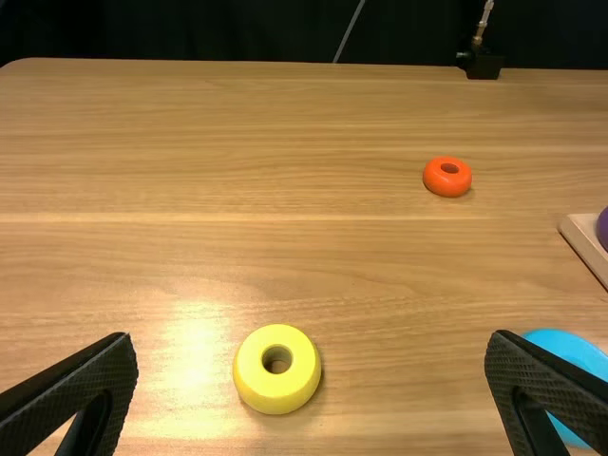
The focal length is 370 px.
[request] Tell me the depth offset from the point at (433, 431) to the point at (341, 22). Report lengths in centimetres. Round it.
[reply] approx. 46 centimeters
